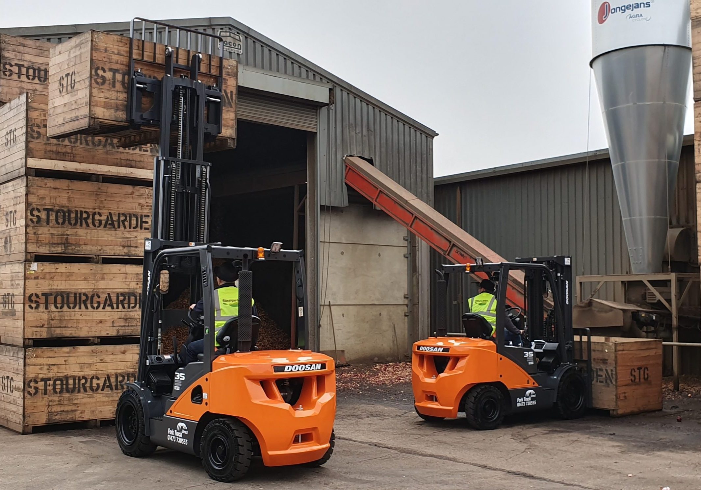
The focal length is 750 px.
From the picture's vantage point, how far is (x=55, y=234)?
9.49 metres

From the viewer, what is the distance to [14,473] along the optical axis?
7.05 metres

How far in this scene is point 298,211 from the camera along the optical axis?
744 inches

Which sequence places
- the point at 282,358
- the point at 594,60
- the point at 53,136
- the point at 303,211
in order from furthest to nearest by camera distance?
1. the point at 303,211
2. the point at 594,60
3. the point at 53,136
4. the point at 282,358

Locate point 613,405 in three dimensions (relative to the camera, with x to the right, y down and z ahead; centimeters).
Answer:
(365, 223, 1044)

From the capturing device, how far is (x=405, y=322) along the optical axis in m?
18.6

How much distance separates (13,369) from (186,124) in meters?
3.76

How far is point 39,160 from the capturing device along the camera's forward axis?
9516 millimetres

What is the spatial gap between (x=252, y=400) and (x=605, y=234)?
455 inches

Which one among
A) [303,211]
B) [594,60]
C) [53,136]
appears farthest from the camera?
[303,211]

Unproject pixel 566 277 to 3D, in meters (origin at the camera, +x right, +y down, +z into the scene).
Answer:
(3.10, 0.46, 10.81)

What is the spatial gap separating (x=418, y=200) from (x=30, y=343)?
9.05m

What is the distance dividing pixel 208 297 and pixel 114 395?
3689 millimetres

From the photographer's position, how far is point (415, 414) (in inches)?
438

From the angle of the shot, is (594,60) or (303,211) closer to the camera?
(594,60)

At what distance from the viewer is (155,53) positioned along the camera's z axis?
932 cm

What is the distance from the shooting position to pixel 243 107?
15.7 meters

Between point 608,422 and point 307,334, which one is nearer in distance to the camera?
point 307,334

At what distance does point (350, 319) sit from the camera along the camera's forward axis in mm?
17547

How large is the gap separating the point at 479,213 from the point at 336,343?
5191mm

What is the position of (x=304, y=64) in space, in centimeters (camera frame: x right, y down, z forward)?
(-103, -402, 1680)

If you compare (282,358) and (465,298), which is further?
(465,298)

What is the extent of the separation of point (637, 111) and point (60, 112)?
9898mm
